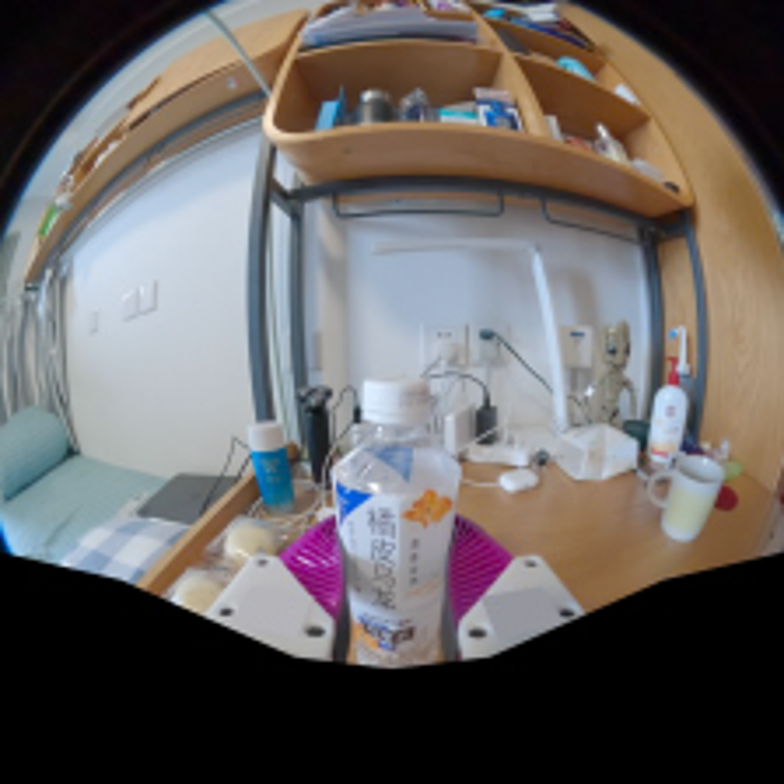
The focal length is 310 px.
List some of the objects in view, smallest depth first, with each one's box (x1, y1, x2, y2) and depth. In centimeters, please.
1. blue bottle: [248, 420, 294, 514]; 34.4 cm
2. white tissue pack: [556, 424, 640, 480]; 38.7 cm
3. white computer mouse: [497, 469, 539, 494]; 39.8 cm
4. black electric shaver: [298, 385, 332, 483]; 42.0 cm
5. white power strip: [466, 444, 528, 469]; 51.5 cm

